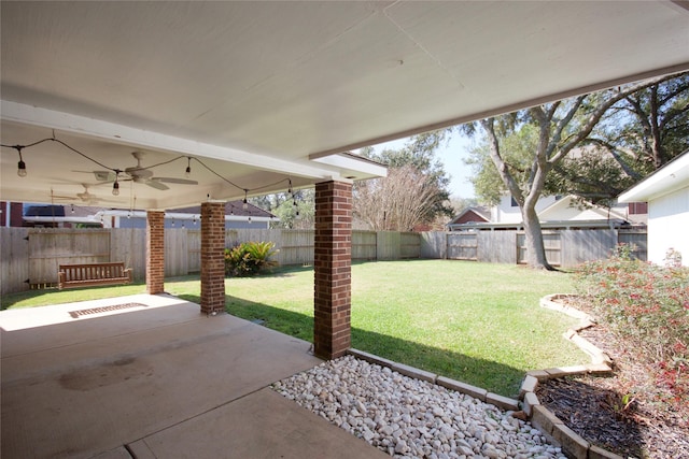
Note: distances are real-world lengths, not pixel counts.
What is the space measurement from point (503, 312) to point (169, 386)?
5675 millimetres

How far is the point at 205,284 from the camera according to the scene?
20.4 ft

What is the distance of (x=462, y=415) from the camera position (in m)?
2.83

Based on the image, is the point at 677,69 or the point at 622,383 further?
the point at 622,383

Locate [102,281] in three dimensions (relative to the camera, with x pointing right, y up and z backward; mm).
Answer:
(-5574, -1192, -7484)

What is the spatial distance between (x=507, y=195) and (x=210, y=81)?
877 inches

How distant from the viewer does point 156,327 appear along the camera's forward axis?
5461mm

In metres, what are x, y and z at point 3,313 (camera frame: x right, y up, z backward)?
(-6.76, -1.67, -6.44)

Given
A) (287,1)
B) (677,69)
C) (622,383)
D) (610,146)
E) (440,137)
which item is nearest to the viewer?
(287,1)

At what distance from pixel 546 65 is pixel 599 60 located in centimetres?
26

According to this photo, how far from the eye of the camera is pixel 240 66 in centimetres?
185

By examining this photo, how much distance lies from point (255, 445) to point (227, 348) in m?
2.20

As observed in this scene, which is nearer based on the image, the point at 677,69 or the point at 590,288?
the point at 677,69

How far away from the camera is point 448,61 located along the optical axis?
1.80 meters

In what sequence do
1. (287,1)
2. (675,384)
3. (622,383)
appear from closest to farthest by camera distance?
(287,1), (675,384), (622,383)

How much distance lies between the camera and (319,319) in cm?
420

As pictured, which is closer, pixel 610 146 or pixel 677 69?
pixel 677 69

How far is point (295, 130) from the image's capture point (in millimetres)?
2965

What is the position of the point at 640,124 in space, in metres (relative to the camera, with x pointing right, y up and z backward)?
(11.38, 4.06, -12.49)

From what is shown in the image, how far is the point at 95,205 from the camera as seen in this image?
8.51m

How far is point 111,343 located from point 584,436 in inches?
223

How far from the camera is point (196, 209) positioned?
17.9m

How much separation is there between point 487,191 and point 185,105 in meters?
17.9
